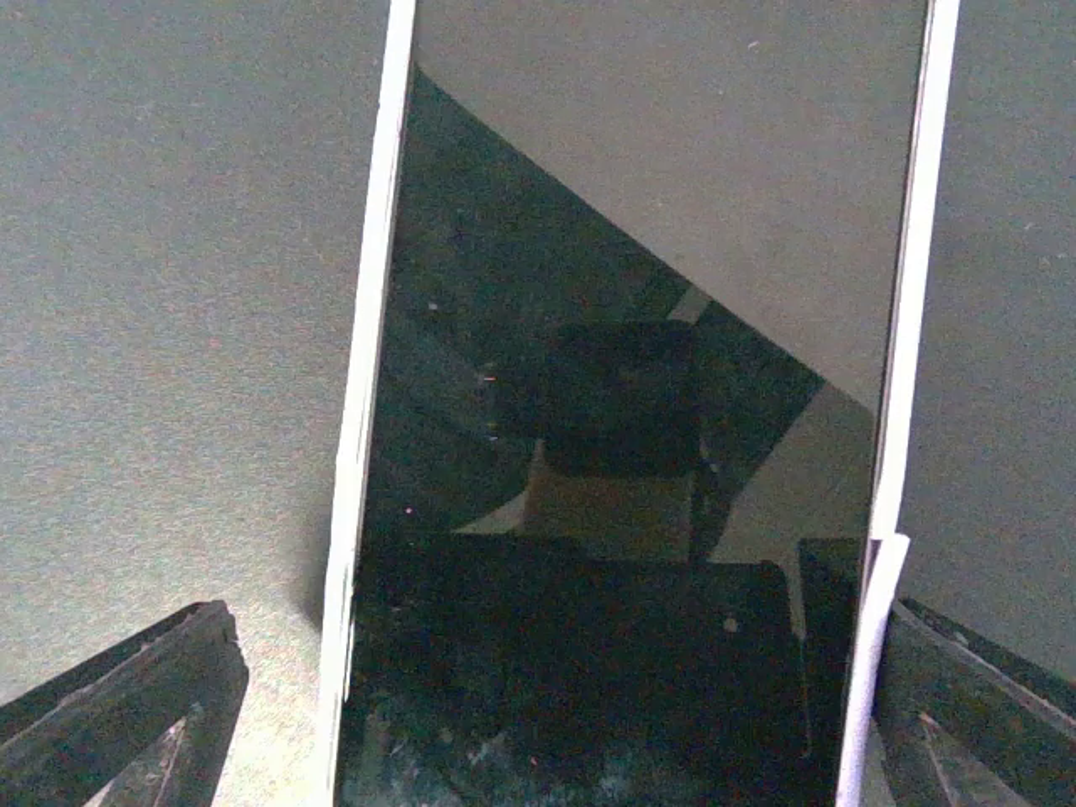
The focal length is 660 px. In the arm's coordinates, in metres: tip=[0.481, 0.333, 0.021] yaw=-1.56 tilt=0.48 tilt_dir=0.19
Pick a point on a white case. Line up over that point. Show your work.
White case: at (639, 422)
Spot straight below the gripper: (553, 623)
Offset right in the image ≈ 0.013 m
Offset up in the image ≈ 0.031 m
Image right, in the arm's axes = (cos(yaw), sin(yaw)) = (cos(-1.56), sin(-1.56)) = (0.011, -1.000)
Image up, in the arm's axes = (-sin(yaw), cos(yaw)) = (1.000, 0.011)
Move = offset right × image right + offset up × image up = 0.013 × (0.011, -1.000) + 0.031 × (1.000, 0.011) = (0.031, -0.013) m
New position = tip + move = (0.481, 0.333) + (0.031, -0.013) = (0.512, 0.320) m
Distance to move = √(0.031² + (-0.013)²) = 0.034 m
Lined up to begin with (within 0.02 m)? 0.034 ≥ 0.02, so no
